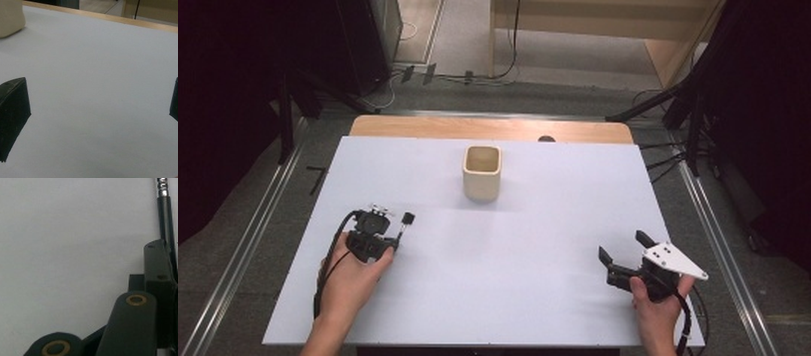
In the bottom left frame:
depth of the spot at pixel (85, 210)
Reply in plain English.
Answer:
I'd estimate 119 mm.
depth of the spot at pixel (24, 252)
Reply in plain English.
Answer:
I'd estimate 124 mm.
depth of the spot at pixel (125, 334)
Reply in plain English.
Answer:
I'd estimate 61 mm.
